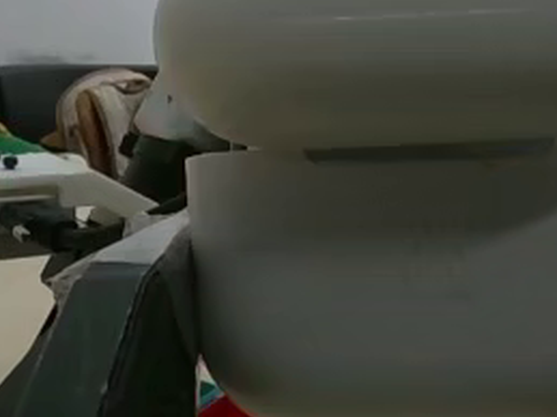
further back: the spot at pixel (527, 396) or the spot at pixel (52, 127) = The spot at pixel (52, 127).
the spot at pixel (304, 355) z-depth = 8.8 cm.
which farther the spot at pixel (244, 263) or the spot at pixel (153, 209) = The spot at pixel (153, 209).
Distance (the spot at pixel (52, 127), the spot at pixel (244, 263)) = 110.0 cm.
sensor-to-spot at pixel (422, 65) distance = 7.3 cm.
